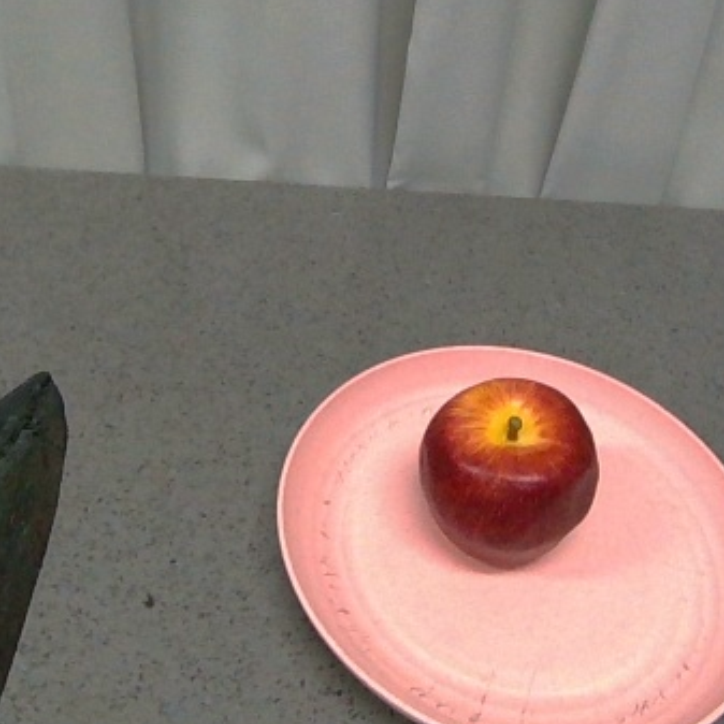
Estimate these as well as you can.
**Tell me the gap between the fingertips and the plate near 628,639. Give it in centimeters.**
33.2 cm

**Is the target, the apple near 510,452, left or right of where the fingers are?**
right

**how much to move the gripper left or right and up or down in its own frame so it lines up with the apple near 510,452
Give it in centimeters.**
right 6.7 cm and down 19.6 cm

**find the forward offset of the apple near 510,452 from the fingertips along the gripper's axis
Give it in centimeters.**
19.8 cm

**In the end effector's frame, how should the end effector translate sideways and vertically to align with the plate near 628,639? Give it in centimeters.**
right 11.9 cm and down 26.8 cm

